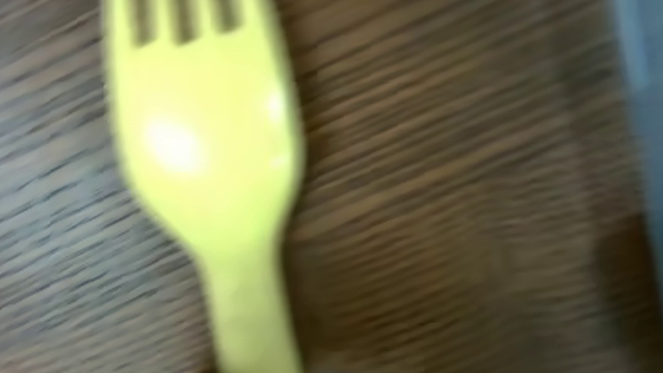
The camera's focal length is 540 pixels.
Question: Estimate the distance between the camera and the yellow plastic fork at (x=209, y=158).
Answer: It's about 85 millimeters away.

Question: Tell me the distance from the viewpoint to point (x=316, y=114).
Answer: 93 millimeters from the camera.

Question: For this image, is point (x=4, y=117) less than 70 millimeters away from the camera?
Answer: no

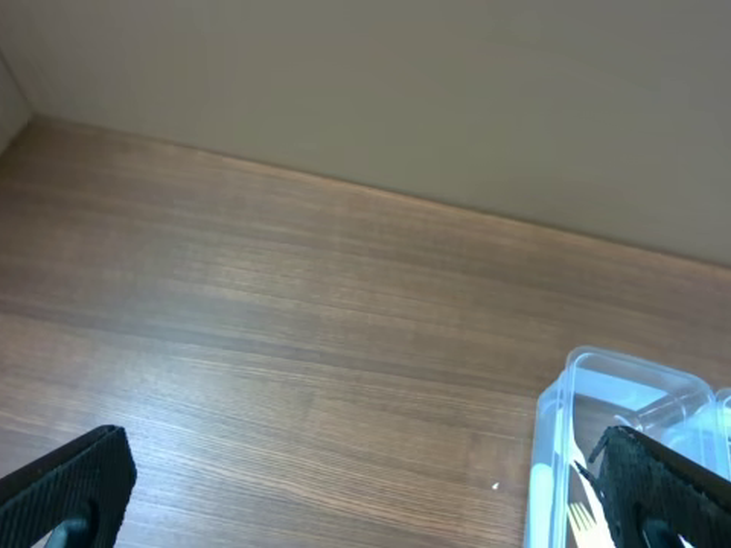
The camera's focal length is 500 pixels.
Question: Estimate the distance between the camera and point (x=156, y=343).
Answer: It's about 529 millimeters away.

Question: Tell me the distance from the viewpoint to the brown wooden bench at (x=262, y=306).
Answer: 557 millimeters from the camera.

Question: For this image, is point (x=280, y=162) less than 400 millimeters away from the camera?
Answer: no

